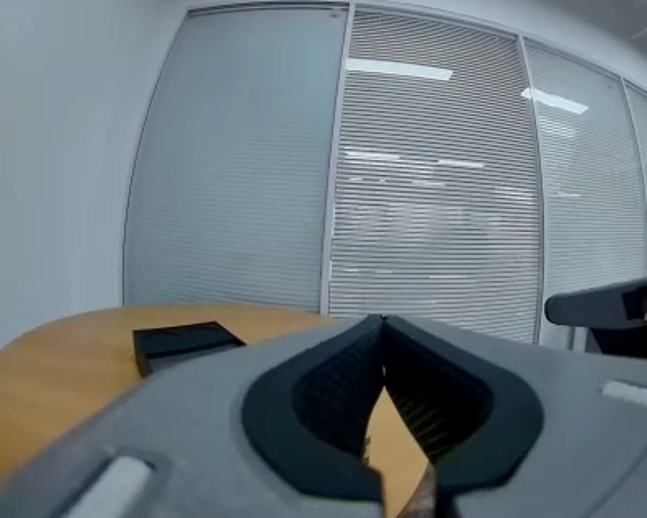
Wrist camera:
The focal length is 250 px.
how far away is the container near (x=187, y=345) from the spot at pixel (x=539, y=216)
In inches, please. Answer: Approx. 60.1 in.
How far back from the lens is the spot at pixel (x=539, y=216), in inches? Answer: Approx. 38.2 in.
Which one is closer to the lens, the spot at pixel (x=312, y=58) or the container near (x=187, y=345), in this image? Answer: The container near (x=187, y=345).
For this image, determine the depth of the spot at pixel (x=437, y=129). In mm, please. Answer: Approx. 996 mm.
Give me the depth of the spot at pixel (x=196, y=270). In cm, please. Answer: Approx. 119.4 cm.
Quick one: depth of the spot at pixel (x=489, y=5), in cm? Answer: Approx. 84.7 cm.
